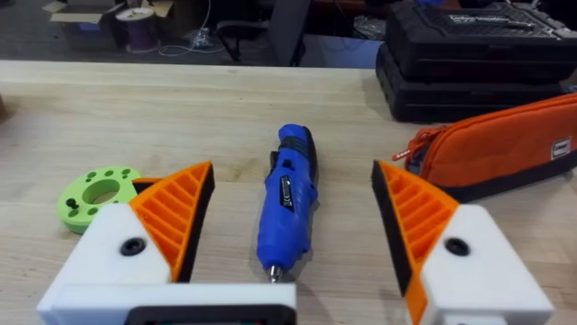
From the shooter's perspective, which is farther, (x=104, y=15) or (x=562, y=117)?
(x=104, y=15)

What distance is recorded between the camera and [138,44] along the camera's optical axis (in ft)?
9.214

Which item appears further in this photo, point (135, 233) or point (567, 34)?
point (567, 34)

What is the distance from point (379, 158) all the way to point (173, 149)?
0.273m

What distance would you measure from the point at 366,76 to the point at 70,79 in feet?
1.755

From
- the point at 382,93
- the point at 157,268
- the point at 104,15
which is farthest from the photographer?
the point at 104,15

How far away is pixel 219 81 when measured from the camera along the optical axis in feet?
1.954

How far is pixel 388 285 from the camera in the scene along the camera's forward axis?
0.996 feet

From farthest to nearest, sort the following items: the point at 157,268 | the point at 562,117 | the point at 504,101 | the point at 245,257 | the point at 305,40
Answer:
the point at 305,40
the point at 504,101
the point at 562,117
the point at 245,257
the point at 157,268

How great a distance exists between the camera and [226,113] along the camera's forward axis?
0.518 meters

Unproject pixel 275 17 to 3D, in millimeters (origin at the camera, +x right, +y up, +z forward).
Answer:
(-54, 613, 1410)

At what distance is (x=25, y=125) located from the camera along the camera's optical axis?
1.633ft

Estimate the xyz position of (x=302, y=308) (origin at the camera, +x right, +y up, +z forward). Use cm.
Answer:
(1.2, -12.5, 28.9)

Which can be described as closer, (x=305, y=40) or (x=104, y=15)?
(x=305, y=40)

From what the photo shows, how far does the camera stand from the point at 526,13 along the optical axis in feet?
1.613

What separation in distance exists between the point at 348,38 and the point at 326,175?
3.929ft

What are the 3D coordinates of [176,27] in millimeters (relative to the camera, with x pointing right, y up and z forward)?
(-975, 1182, 2910)

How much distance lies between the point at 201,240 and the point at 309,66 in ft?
3.877

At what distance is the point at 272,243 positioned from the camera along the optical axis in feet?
0.956

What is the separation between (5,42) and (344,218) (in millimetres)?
3858

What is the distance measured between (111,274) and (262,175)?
1.010 ft

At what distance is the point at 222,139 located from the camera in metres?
0.469

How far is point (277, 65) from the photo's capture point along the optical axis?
1.300m
